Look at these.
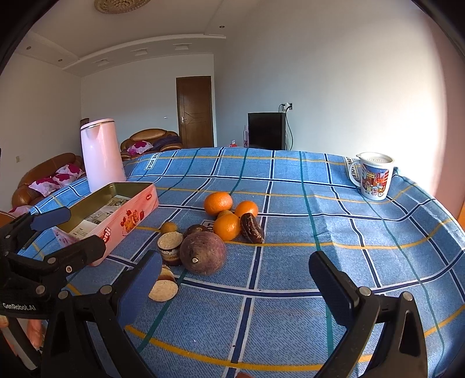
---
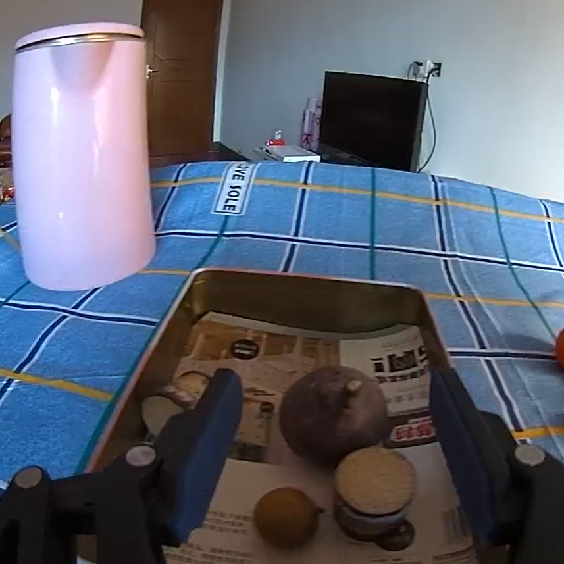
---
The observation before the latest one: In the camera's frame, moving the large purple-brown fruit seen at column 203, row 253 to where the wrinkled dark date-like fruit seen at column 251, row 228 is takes 5.2 centimetres to the right, 1.6 centimetres up and 5.5 centimetres forward.
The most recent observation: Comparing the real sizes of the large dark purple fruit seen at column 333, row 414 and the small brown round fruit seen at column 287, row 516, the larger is the large dark purple fruit.
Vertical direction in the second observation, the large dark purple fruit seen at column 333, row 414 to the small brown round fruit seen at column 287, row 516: down.
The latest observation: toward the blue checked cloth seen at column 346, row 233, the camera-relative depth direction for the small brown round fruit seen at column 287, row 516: farther
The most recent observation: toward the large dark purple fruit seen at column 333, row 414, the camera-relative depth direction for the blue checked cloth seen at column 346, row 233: closer
